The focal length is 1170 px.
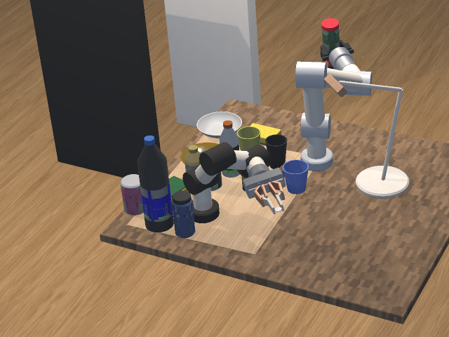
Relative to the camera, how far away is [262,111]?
4099 millimetres

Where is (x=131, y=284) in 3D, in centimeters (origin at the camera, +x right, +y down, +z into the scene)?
(-36.2, 45.2, 454.7)

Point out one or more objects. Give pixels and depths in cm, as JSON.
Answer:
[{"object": "bottle", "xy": [155, 187], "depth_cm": 345.8}]

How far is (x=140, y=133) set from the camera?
4972 mm

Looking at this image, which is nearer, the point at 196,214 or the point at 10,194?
the point at 196,214

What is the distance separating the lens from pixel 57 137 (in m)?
5.232

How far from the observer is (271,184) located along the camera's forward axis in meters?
3.324

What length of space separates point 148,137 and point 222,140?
36.0 centimetres

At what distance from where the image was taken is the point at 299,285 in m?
3.299

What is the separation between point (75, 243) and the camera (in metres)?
4.791

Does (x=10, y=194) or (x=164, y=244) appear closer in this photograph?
(x=164, y=244)

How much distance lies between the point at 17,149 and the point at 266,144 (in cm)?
200.6

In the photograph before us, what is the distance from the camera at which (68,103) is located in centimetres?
508.3

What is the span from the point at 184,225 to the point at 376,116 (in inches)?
85.80

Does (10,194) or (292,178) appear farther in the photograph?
(10,194)

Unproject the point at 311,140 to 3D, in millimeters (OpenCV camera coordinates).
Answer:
(276, -91, 3727)

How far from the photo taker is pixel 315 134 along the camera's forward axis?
145.66 inches

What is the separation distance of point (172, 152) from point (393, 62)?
1.308 metres
